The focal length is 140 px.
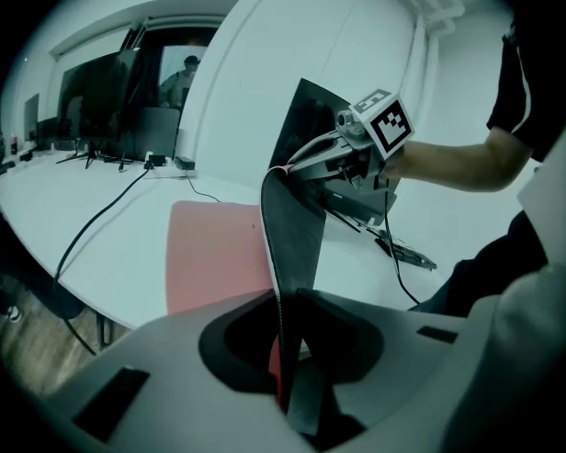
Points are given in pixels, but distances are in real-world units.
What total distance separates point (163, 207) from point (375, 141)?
41.6cm

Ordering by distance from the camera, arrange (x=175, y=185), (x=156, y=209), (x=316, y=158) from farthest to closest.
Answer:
1. (x=175, y=185)
2. (x=156, y=209)
3. (x=316, y=158)

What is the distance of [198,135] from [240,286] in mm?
706

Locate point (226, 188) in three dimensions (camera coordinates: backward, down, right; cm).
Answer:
(-50.6, -14.6, -21.9)

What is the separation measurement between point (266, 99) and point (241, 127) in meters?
0.177

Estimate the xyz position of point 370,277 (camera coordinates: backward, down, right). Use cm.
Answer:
(-31.9, 13.4, 23.0)

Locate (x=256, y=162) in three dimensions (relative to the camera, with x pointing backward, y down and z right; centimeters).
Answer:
(-64.3, -31.9, -13.0)

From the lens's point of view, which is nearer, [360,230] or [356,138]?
[356,138]

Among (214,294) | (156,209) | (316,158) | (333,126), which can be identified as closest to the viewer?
(214,294)

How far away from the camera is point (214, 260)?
20.3 centimetres

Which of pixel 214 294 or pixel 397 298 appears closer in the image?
pixel 214 294

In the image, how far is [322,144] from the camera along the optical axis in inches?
8.63

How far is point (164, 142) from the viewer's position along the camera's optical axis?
437 millimetres

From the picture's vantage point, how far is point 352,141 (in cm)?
16.6

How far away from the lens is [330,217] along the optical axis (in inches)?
25.02

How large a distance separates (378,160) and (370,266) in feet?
1.059

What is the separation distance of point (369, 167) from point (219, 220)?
305mm

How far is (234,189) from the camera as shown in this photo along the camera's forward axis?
20.70 inches

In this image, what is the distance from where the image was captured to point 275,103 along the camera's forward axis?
1.702 feet

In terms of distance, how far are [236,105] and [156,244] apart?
0.669m

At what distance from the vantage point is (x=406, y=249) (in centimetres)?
56.8

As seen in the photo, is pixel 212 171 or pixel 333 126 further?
pixel 212 171

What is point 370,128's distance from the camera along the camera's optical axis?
12.9 centimetres
